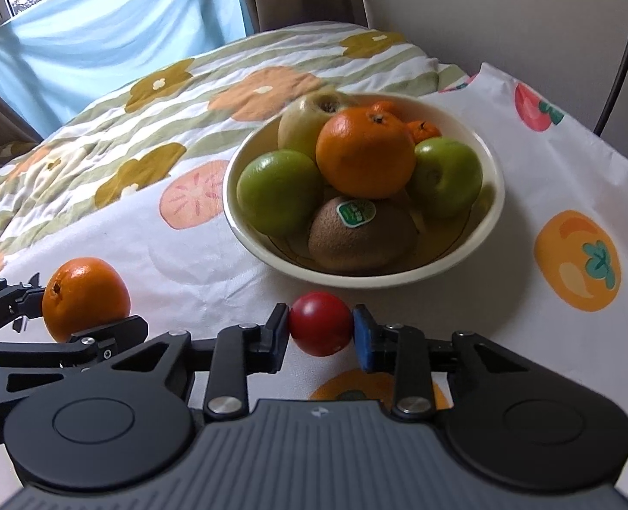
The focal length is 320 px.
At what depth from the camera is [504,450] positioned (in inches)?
1.60

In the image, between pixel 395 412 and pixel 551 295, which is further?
pixel 551 295

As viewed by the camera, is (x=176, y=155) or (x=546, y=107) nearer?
(x=546, y=107)

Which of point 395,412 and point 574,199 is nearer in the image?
point 395,412

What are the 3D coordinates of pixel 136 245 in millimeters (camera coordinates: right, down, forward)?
(-156, -7, 251)

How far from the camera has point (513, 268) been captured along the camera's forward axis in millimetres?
186

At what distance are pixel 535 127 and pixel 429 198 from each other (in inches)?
7.56

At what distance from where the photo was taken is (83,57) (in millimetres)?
963

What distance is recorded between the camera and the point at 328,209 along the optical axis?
180 millimetres

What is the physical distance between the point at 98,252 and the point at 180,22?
4.528 ft

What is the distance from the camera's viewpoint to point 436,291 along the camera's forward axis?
18.8 centimetres

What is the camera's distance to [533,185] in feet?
0.729

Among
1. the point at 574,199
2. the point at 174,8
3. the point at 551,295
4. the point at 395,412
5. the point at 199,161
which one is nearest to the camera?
the point at 395,412

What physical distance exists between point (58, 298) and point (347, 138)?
0.183 meters

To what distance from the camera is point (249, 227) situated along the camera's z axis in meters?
0.199

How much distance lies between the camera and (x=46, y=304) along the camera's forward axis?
13.2 centimetres

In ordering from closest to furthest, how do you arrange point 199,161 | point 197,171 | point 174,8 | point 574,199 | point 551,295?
point 551,295, point 574,199, point 197,171, point 199,161, point 174,8

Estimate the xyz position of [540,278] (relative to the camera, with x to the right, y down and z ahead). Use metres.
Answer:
(0.153, 0.018, 0.178)

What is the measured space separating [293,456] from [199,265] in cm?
20.0

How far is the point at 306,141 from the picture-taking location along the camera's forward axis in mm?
203

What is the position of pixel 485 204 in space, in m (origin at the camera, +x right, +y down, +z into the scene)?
(0.112, -0.032, 0.188)

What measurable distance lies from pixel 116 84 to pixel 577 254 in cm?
167.6

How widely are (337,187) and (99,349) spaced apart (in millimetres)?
151
